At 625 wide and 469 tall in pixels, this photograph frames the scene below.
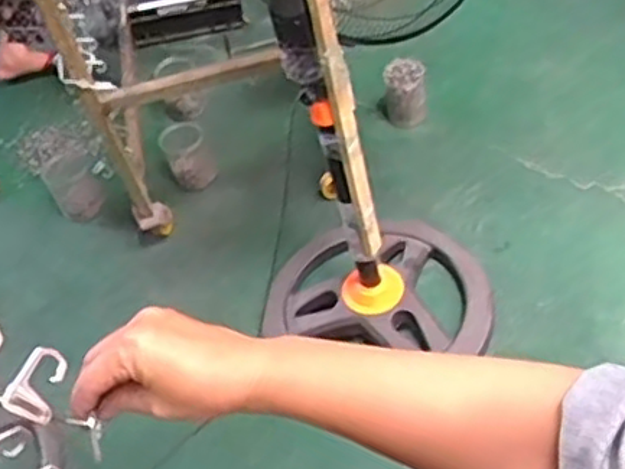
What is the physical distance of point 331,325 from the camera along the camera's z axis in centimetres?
168.9

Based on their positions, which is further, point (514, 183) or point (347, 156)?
point (514, 183)

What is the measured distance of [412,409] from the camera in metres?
0.44

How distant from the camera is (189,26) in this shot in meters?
2.52

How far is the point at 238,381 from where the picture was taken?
1.540ft

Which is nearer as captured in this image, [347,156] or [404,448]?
[404,448]

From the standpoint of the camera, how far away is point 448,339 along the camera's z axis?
5.221ft

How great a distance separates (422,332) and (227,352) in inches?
45.76

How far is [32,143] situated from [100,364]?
193.9cm

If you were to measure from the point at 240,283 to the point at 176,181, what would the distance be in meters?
0.31

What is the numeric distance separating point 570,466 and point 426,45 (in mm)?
2114

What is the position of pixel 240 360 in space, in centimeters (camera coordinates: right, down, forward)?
(-4.2, 7.3, 47.8)

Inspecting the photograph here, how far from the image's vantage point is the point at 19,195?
217.6 centimetres

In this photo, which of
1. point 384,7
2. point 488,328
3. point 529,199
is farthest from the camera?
point 529,199

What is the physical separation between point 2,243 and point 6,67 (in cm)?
63.3

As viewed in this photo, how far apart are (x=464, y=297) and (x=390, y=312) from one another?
169mm

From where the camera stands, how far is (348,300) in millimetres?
1638

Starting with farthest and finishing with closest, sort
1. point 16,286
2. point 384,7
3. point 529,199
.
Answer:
point 16,286
point 529,199
point 384,7

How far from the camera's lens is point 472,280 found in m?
1.69

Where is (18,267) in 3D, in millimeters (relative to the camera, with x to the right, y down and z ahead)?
(-756, 86, 2156)

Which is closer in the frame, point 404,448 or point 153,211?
point 404,448

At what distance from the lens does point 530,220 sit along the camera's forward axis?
5.970 ft

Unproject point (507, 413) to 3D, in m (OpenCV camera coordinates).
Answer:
(0.101, 0.093, 0.415)
